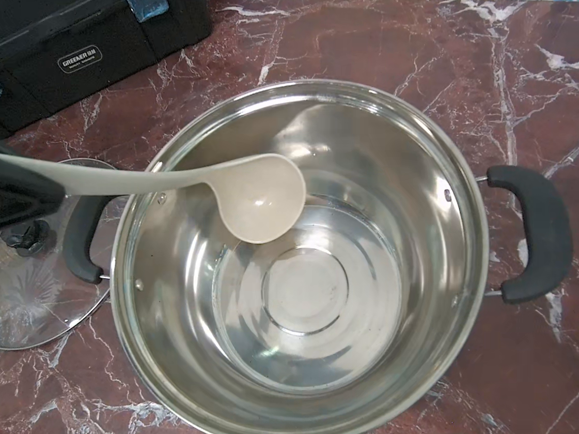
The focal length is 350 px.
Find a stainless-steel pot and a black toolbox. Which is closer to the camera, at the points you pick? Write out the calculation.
Stainless-steel pot: pixel (287, 340), depth ≈ 33.1 cm
Black toolbox: pixel (39, 26), depth ≈ 44.1 cm
Compare the depths: 33.1 < 44.1
Closer to the camera: stainless-steel pot
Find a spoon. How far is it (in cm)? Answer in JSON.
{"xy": [260, 185], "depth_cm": 33.2}
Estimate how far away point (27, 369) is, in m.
0.378
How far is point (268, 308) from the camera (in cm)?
34.7
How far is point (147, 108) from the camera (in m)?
0.504
